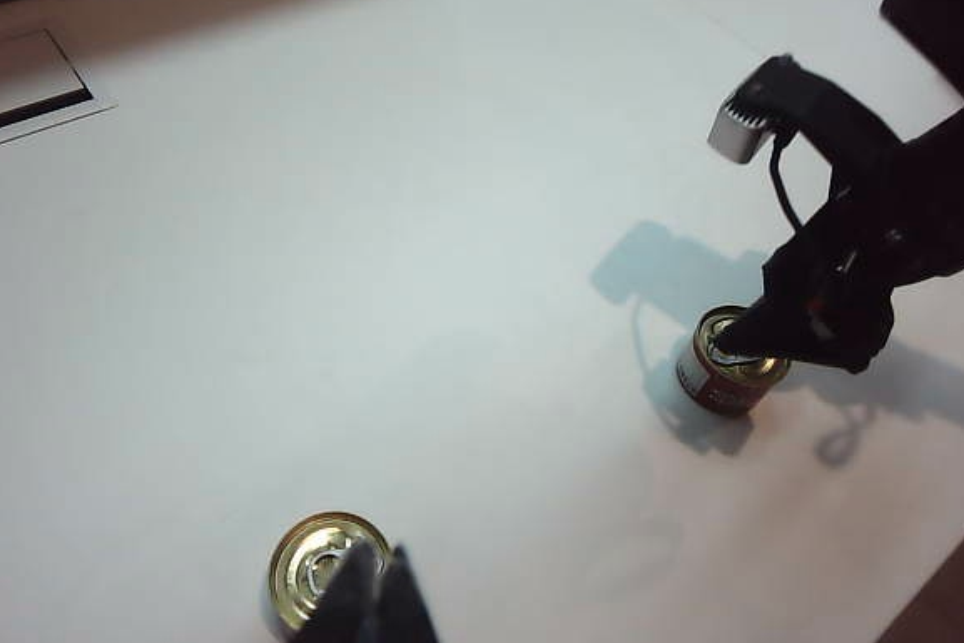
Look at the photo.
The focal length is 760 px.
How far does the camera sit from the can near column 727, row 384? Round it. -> 17 inches
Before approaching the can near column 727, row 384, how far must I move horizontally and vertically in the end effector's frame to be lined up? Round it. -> 6 inches to the right and 7 inches down
